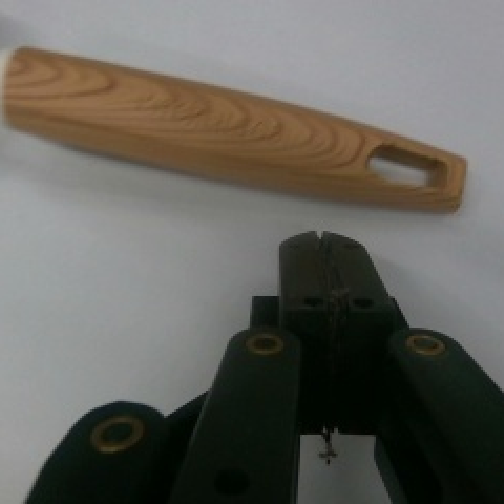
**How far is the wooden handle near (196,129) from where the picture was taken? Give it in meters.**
Roughly 0.110 meters.

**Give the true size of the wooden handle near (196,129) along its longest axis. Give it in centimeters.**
I'd say 11.8 centimeters.

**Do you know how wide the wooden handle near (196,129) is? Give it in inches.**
Somewhere near 0.8 inches.

